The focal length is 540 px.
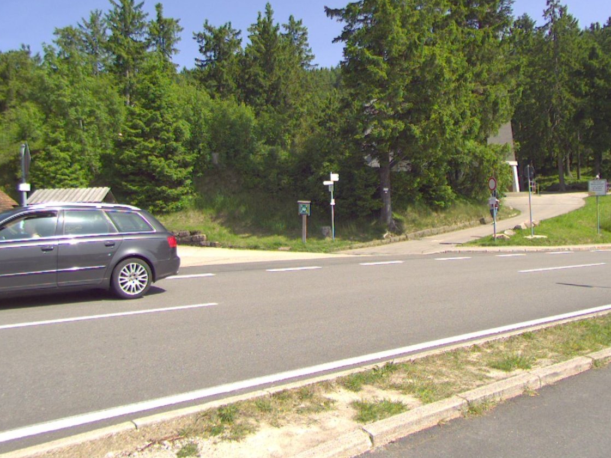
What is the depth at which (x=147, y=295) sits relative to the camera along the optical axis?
8.29 metres

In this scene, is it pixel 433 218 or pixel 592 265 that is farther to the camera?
pixel 433 218

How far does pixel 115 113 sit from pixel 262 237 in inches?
583

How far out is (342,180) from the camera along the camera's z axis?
97.6ft

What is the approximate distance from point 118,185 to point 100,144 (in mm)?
5742

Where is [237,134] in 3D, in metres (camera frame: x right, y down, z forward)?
(-4.11, -5.47, 31.90)

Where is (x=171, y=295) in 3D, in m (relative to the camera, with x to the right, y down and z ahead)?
(-2.10, 1.00, 8.43)

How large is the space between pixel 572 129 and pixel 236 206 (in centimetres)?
4920

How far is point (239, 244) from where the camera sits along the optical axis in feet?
83.4

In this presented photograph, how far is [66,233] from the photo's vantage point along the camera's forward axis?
8.22 m

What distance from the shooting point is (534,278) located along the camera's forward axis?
10.8 meters

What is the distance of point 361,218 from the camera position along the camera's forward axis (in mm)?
27546

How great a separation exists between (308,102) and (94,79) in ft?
130

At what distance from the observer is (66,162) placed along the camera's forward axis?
3010 cm

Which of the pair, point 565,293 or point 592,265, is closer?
point 565,293

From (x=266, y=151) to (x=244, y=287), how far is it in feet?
79.5

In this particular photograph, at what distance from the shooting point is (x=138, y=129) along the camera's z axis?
95.1 feet

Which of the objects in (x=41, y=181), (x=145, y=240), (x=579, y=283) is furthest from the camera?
(x=41, y=181)

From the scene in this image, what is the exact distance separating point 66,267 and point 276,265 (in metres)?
5.87

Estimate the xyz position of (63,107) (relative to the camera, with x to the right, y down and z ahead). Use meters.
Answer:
(-13.90, -6.69, 30.18)

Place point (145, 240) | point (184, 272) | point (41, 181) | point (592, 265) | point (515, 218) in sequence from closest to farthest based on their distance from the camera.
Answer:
point (145, 240) → point (184, 272) → point (592, 265) → point (41, 181) → point (515, 218)

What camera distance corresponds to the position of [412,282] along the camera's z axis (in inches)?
398

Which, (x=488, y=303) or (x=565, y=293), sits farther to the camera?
(x=565, y=293)
